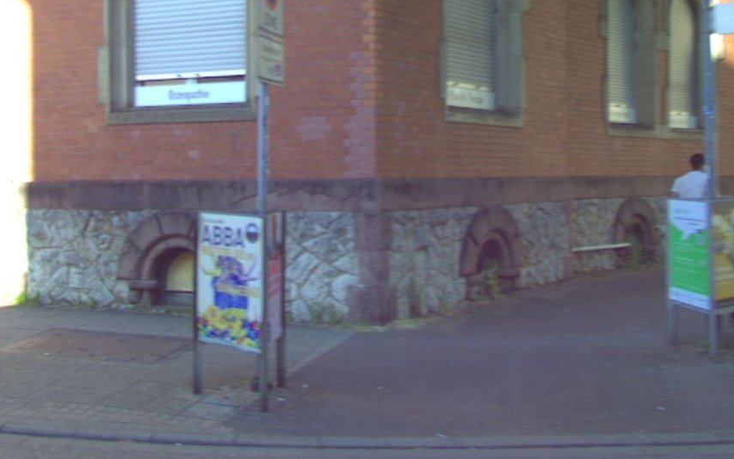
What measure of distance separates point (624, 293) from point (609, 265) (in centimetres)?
221

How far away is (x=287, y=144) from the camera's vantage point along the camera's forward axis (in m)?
8.48

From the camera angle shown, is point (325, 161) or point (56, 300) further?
point (56, 300)

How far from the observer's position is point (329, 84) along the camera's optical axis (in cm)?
831

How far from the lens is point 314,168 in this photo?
8.25 metres

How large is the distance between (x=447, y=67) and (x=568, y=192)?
10.3ft

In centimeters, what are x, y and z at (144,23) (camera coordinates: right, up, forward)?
(-243, 219, 910)

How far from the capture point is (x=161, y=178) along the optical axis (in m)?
8.88

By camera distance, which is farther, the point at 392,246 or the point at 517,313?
the point at 517,313

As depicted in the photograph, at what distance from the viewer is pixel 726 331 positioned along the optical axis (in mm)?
8472

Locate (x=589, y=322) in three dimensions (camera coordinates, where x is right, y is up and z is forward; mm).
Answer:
(2146, -864, 8836)

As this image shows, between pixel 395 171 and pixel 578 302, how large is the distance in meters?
2.84

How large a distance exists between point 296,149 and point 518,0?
12.6 ft

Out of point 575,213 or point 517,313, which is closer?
point 517,313

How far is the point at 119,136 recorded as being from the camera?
8.96 m

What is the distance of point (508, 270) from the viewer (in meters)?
10.2

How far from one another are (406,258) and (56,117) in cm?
415

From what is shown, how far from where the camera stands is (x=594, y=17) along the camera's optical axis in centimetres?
1257

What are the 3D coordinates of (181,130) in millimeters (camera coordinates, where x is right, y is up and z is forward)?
(-1947, 1003, 8806)

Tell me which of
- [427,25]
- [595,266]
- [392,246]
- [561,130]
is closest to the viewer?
[392,246]

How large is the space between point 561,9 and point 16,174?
713 centimetres

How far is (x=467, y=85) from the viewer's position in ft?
33.2

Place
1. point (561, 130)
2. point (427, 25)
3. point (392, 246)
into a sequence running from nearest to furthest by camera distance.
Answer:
point (392, 246) → point (427, 25) → point (561, 130)
